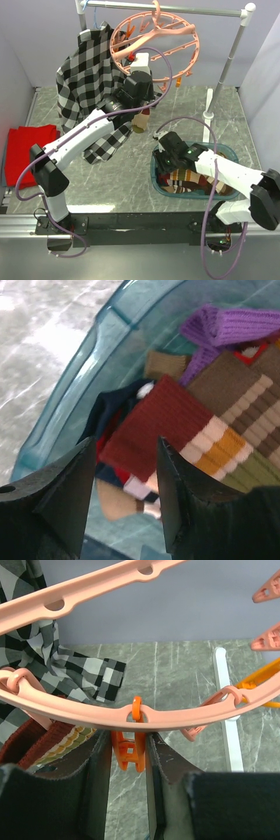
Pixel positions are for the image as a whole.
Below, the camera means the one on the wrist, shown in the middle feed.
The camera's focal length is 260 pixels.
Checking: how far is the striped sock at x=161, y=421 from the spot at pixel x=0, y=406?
15.7 cm

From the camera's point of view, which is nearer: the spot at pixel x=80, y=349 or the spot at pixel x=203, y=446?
the spot at pixel x=80, y=349

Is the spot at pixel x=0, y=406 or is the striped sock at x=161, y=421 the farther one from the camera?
the spot at pixel x=0, y=406

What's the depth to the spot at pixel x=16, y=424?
23.5 cm

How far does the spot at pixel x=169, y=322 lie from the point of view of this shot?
19.0 cm

